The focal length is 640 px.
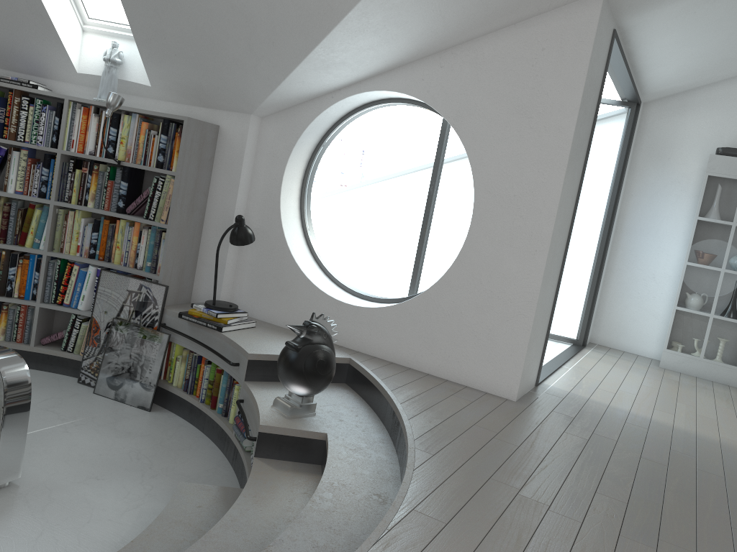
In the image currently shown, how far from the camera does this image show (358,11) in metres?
3.36

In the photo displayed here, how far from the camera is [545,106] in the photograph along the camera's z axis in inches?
149

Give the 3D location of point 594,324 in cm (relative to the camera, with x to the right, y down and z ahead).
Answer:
(232, 69, 654)

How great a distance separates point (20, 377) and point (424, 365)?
2307mm

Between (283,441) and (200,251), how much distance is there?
80.8 inches

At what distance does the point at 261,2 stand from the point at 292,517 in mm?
2688

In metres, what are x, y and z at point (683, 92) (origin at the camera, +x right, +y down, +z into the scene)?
(3.04, -1.59, 6.16)

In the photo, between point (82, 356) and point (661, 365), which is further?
point (661, 365)

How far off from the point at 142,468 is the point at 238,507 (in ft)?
3.78

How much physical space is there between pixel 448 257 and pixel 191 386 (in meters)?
37.3

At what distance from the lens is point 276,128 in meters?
4.67

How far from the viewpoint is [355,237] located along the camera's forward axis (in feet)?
81.7

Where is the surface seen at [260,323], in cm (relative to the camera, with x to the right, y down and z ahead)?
(-79, 48, 466)

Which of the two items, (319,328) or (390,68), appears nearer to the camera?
(319,328)

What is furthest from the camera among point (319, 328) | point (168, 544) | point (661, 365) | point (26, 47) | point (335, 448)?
point (661, 365)

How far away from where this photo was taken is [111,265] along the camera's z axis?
184 inches

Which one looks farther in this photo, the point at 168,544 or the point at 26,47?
the point at 26,47

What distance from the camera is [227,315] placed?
4.29 metres

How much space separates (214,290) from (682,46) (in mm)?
3909

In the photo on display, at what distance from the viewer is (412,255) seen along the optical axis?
24.5 metres

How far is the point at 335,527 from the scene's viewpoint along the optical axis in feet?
7.80

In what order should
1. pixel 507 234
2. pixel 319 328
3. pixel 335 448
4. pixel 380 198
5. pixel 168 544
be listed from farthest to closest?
1. pixel 380 198
2. pixel 507 234
3. pixel 319 328
4. pixel 335 448
5. pixel 168 544

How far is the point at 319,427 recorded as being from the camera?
3.33 metres
